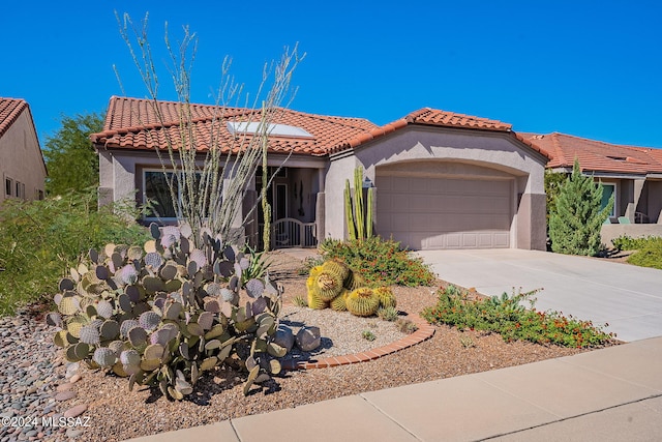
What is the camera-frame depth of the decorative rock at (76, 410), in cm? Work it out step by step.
Opposite edges: (64, 416), (87, 406)
Real size across the view: about 20.4 cm
Apparent size = sqrt((87 - 64)^2 + (416 - 406)^2) = 25 px
Focal length: about 480 px
Depth = focal length * real size / apparent size = 480 * 20.4 / 25 = 391.7 cm
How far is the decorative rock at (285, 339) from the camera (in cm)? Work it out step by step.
Opposite edges: (290, 326), (280, 346)
Real size across the view: about 23.4 cm
Apparent size = sqrt((290 - 280)^2 + (346 - 326)^2) = 22 px
Depth = focal length * real size / apparent size = 480 * 23.4 / 22 = 510.5 cm
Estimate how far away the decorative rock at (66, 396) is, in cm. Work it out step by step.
Opposite edges: (54, 398), (76, 392)
Real size across the view: about 19.2 cm
Apparent size = sqrt((76 - 54)^2 + (398 - 392)^2) = 23 px
Depth = focal length * real size / apparent size = 480 * 19.2 / 23 = 400.7 cm
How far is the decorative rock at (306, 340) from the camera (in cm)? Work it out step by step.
Opposite edges: (295, 339), (321, 339)
Real size across the view: about 28.8 cm
Apparent size = 321 - 295 = 26 px
Depth = focal length * real size / apparent size = 480 * 28.8 / 26 = 531.7 cm
